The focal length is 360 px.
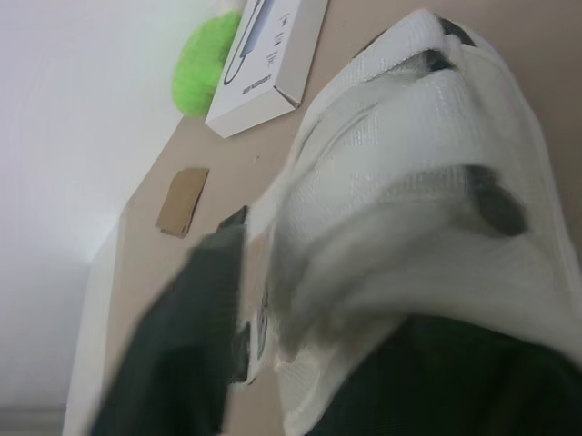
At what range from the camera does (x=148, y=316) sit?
70mm

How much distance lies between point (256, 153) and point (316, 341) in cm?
21.2

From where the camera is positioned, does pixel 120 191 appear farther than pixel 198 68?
Yes

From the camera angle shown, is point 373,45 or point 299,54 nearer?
point 373,45

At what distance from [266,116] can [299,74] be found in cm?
3.8

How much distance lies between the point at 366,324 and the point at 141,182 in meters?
0.50

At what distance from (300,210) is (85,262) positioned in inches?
23.27

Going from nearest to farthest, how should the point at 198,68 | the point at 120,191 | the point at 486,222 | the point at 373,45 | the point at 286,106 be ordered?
1. the point at 486,222
2. the point at 373,45
3. the point at 286,106
4. the point at 198,68
5. the point at 120,191

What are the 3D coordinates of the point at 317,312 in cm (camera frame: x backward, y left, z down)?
(-7.8, -0.6, 2.1)

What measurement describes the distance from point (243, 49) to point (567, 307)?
0.31 meters

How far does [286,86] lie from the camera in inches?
9.76

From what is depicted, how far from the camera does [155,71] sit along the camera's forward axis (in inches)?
16.27

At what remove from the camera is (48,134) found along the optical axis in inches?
17.12

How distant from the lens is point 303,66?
25.8 centimetres

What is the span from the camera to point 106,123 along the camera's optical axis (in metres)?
0.44

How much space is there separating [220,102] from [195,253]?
24.9 centimetres

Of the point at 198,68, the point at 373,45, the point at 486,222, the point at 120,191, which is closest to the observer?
the point at 486,222

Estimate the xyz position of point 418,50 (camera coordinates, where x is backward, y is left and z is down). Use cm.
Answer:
(-8.5, -3.1, -3.9)

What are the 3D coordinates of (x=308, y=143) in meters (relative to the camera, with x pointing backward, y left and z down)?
(-0.101, -0.005, -0.020)

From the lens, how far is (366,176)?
69 millimetres

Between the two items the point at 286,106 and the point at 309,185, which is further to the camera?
the point at 286,106

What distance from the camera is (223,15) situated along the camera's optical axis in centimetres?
38.5

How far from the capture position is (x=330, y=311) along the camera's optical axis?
0.245 feet
